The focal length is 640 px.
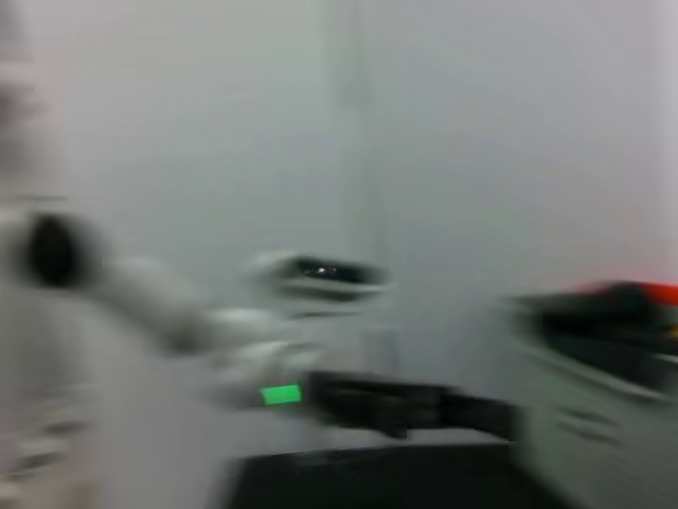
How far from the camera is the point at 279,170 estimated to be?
73.5 cm

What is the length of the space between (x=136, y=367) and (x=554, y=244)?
521 mm

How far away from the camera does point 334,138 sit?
0.736 meters

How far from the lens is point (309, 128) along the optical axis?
0.733 meters

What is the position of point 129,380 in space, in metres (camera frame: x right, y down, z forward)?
(-0.257, 0.147, 0.768)

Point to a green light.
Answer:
[281, 395]

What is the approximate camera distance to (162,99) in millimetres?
714

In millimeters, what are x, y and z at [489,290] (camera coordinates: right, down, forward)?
(172, 40, 769)

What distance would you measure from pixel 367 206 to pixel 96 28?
0.351m

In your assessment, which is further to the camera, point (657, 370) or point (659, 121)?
point (659, 121)

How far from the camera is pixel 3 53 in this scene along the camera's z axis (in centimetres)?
69.0

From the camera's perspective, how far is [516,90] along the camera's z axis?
0.750m

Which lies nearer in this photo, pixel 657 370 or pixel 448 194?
pixel 657 370

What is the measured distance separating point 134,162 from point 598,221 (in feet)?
1.787

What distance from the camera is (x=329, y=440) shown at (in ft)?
2.613

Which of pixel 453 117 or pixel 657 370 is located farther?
pixel 453 117

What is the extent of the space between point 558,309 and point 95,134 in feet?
1.732

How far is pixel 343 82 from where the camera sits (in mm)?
731
